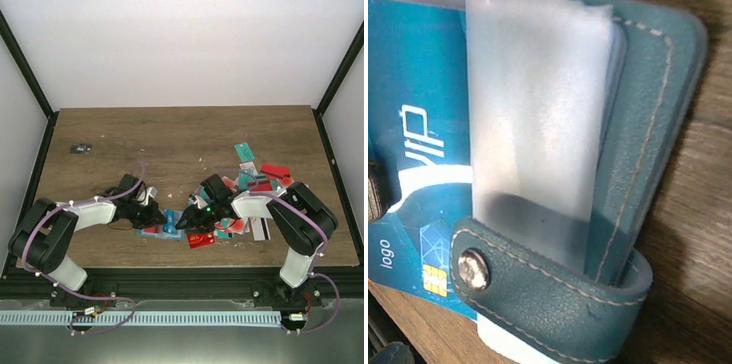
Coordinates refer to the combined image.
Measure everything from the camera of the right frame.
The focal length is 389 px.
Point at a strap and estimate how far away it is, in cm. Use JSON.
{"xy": [544, 287], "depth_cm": 7.5}
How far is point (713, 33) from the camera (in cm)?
5.3
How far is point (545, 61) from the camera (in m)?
0.065
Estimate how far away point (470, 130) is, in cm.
8.4
